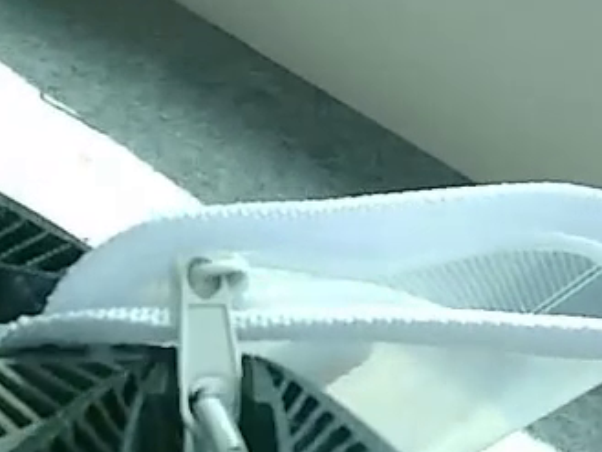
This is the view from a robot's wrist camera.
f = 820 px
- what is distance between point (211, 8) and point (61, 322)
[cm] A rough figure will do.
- Best guess: 49 cm.
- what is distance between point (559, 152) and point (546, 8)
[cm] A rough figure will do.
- Best guess: 9 cm.
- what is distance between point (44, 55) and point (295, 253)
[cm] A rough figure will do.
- Best guess: 41 cm.
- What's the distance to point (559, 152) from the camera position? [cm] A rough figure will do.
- Around 51 cm.
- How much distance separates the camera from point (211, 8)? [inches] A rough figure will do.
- About 24 in.
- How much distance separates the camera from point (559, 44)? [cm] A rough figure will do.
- 48 cm, roughly.
